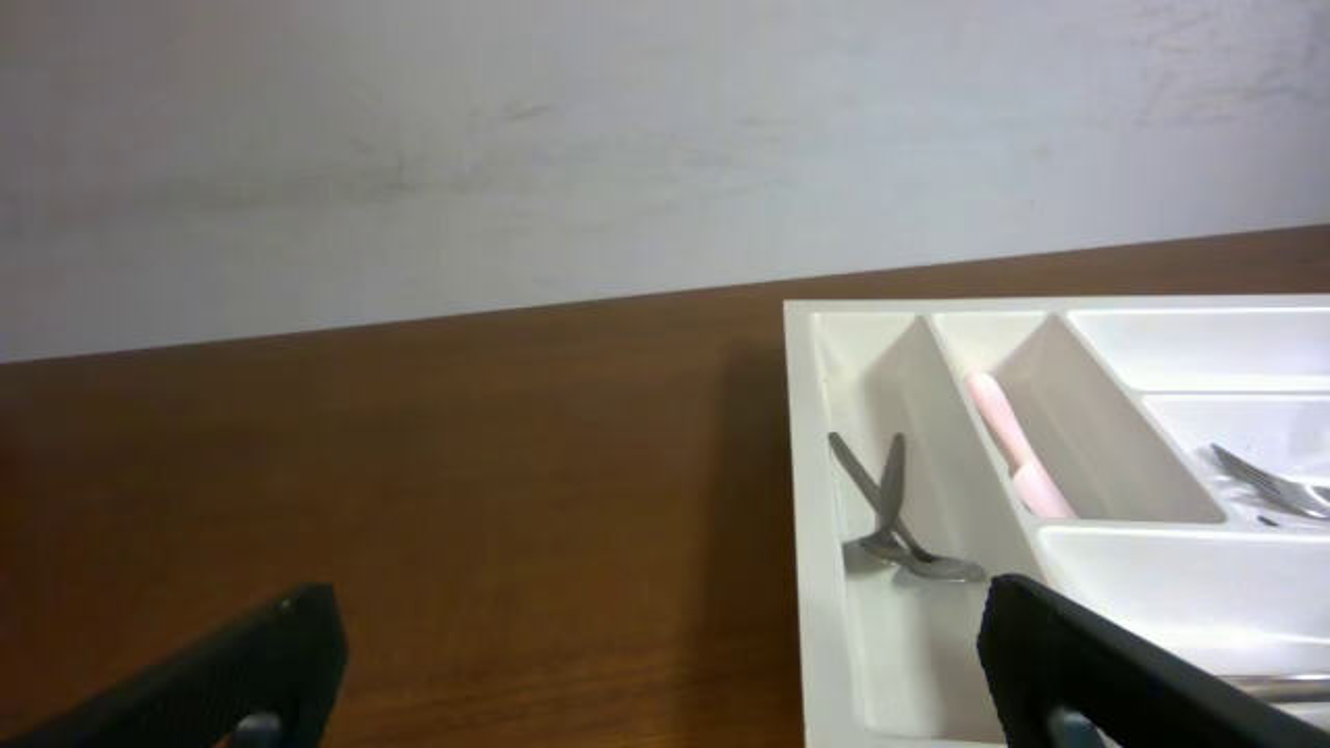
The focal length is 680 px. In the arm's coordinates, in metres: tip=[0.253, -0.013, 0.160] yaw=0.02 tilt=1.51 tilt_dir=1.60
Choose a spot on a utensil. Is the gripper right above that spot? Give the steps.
Utensil: pixel (1281, 495)
Spot straight below the gripper: below the picture
Error right in the picture ≈ 0.302 m
Error up in the picture ≈ 0.202 m
Picture right, in the arm's axes = (cos(yaw), sin(yaw)) = (cos(0.02), sin(0.02)) = (1.000, 0.020)
Picture up, in the arm's axes = (-sin(yaw), cos(yaw)) = (-0.020, 1.000)
Move = error right × picture right + error up × picture up = 0.302 × (1.000, 0.020) + 0.202 × (-0.020, 1.000) = (0.298, 0.208) m
New position = tip + move = (0.253, -0.013) + (0.298, 0.208) = (0.551, 0.195) m
Distance to move = √(0.298² + 0.208²) = 0.363 m
Lined up (within 0.02 m)? 0.363 ≥ 0.02, so no
